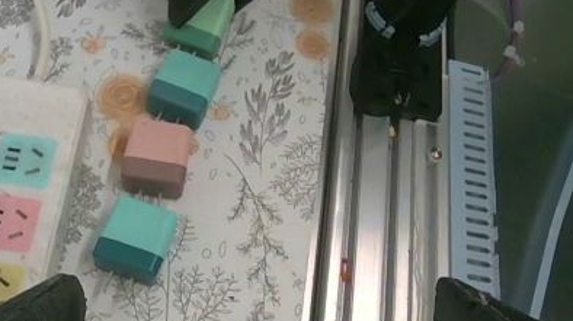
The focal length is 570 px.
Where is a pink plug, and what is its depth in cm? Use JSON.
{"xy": [157, 154], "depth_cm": 37.0}
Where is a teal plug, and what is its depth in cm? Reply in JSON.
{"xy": [186, 87], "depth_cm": 39.3}
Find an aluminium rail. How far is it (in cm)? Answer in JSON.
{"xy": [374, 304], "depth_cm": 38.6}
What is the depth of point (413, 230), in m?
0.413
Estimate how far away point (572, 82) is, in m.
0.499
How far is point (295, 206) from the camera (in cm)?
40.3
